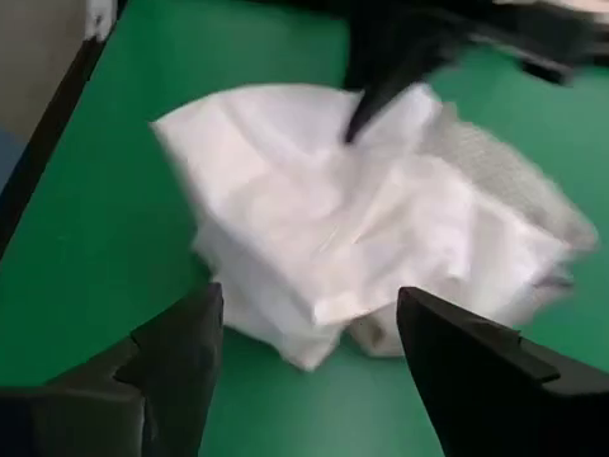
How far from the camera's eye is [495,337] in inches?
3.03

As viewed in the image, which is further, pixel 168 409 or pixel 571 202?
pixel 571 202

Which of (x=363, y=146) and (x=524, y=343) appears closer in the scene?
(x=524, y=343)

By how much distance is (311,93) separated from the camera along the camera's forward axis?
9.10 inches

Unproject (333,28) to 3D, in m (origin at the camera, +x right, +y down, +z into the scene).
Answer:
(0.033, -0.235, 0.486)

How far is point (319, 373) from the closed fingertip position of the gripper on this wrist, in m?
0.17

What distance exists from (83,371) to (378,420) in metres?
0.24

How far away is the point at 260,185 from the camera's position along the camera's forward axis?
207 millimetres

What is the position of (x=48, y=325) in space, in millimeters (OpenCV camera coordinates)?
(-162, 61, 246)

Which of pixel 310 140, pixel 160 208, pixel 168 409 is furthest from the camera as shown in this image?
pixel 160 208

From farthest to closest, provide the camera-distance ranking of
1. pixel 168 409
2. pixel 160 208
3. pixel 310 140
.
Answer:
pixel 160 208, pixel 310 140, pixel 168 409

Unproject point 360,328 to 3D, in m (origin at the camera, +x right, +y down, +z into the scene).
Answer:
(0.037, 0.066, 0.278)

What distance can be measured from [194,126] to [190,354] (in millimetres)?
148

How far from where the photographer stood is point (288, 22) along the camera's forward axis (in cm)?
47.8

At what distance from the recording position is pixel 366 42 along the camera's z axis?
236 millimetres

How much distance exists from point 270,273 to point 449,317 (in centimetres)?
11.6

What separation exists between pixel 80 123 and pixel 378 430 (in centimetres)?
33.2

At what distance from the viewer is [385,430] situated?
0.846 ft

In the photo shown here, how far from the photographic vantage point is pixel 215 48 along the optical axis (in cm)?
42.8

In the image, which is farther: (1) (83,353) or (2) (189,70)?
(2) (189,70)

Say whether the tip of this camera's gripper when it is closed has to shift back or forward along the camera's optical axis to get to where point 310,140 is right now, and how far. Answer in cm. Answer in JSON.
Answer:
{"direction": "forward", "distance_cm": 12.0}

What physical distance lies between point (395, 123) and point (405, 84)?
0.091ft

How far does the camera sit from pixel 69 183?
0.30m

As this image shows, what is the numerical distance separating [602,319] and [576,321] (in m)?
0.02

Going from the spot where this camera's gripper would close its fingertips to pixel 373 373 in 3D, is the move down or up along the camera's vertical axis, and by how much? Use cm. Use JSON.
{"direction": "down", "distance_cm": 7.7}

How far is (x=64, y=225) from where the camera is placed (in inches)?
11.24

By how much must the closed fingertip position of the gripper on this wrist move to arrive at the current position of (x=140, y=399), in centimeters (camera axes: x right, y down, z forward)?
(-2.4, 0.4, -5.6)
